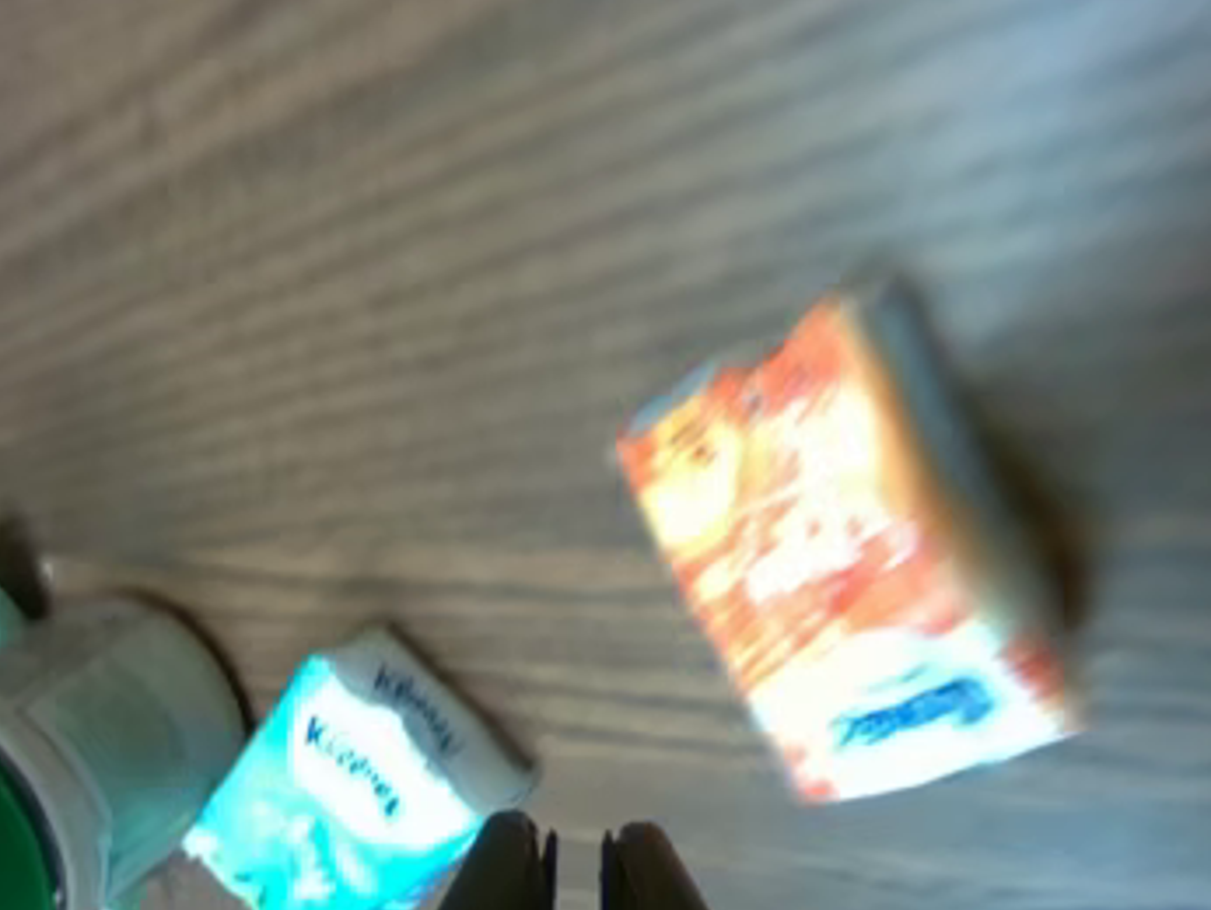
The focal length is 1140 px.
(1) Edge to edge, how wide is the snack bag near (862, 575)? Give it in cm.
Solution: 5.1 centimeters
